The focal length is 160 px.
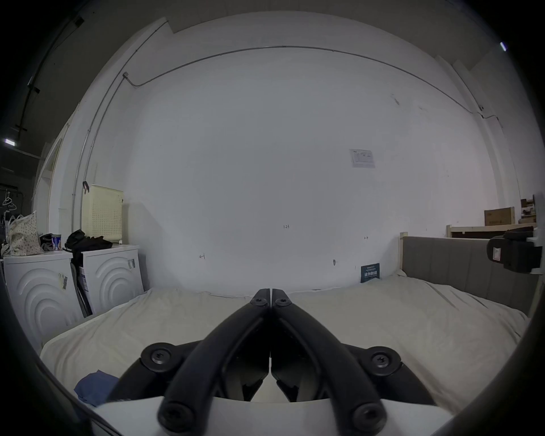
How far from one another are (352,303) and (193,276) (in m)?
1.139

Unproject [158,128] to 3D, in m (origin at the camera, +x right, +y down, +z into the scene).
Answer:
(-1.187, -0.940, 1.232)

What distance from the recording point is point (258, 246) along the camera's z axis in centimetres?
113.0

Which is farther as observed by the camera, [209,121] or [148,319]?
[209,121]

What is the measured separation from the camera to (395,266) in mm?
1065

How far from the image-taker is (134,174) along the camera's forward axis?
1.220 meters

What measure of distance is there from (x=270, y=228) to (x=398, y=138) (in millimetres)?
1513

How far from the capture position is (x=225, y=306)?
2.741 feet

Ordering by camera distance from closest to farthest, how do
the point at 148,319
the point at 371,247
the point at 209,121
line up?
the point at 148,319
the point at 371,247
the point at 209,121

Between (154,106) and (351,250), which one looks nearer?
(351,250)

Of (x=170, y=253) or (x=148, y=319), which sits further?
(x=170, y=253)

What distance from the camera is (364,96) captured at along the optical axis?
117.3cm

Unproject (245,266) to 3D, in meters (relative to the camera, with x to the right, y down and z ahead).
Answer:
(-0.200, 0.347, 1.122)

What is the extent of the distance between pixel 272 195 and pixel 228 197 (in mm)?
330

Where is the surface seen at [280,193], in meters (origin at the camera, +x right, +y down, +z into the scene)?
(0.052, -0.185, 1.151)

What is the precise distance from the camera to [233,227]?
1147mm

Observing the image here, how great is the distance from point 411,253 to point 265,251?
42.86 inches

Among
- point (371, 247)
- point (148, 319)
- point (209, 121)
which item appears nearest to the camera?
point (148, 319)

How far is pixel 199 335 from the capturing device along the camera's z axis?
0.524 meters

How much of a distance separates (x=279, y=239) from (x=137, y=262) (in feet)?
3.953

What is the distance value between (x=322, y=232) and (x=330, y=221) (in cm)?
10.0

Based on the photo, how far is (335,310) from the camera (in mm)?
707

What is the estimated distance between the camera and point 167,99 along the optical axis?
1248mm
